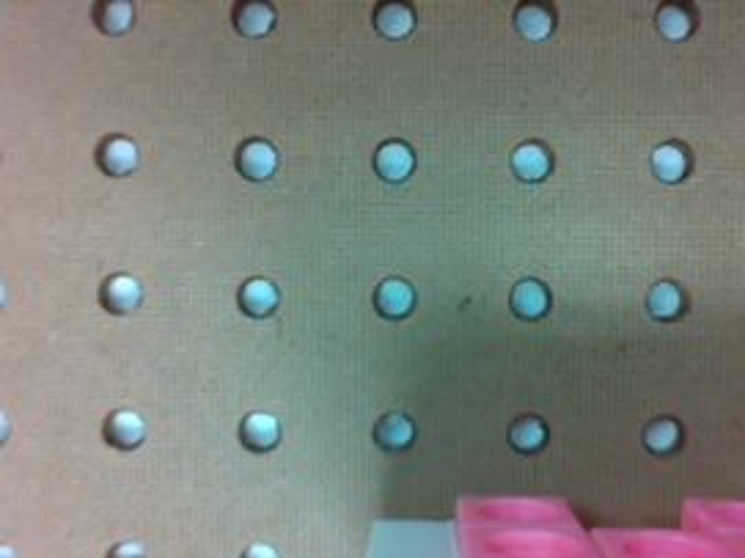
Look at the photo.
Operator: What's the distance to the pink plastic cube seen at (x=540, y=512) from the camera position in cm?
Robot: About 14.7 centimetres.
